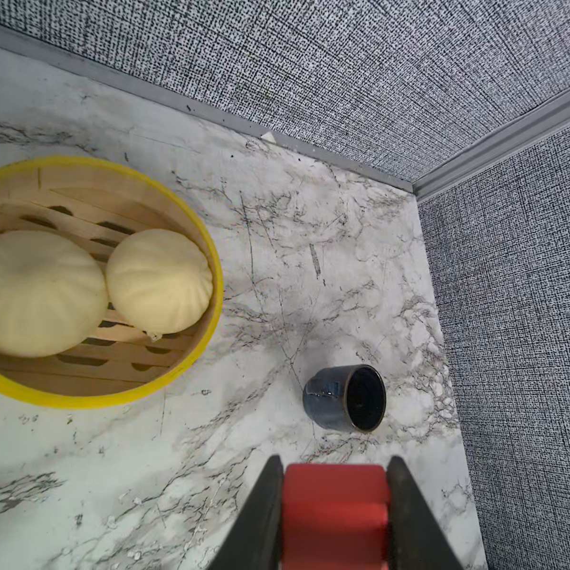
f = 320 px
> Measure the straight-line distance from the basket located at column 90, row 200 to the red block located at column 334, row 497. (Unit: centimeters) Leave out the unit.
28.1
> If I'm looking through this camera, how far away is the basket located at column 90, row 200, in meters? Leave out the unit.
0.250
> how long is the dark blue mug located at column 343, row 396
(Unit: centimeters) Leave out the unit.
9.3
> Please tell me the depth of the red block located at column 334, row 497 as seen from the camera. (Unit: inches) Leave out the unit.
3.1
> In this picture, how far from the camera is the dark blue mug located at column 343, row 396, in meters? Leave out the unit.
0.310
